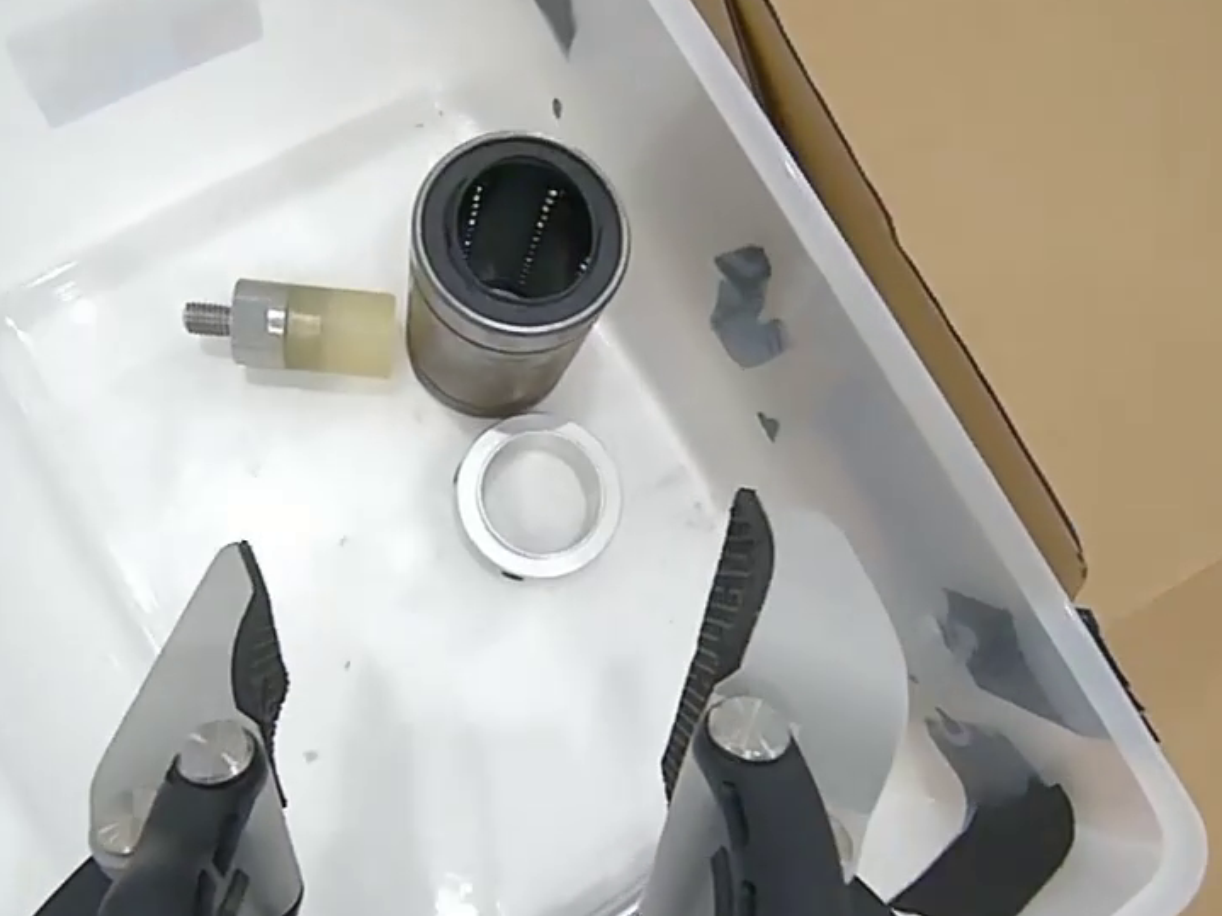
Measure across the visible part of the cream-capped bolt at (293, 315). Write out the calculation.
Actual size ≈ 2.4 cm
Opposite edges: (288, 369), (296, 285)
Apparent size = √((296 - 288)² + (369 - 285)²) = 84 px
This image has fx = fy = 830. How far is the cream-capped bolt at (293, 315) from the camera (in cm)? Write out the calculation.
Depth = focal length · actual size / apparent size = 830 · 2.4 / 84 = 23.7 cm
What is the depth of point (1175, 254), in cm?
23.6
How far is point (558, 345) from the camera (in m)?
0.20
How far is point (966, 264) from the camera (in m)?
0.23
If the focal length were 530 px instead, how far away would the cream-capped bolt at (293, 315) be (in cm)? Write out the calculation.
Depth = focal length · actual size / apparent size = 530 · 2.4 / 84 = 15.1 cm
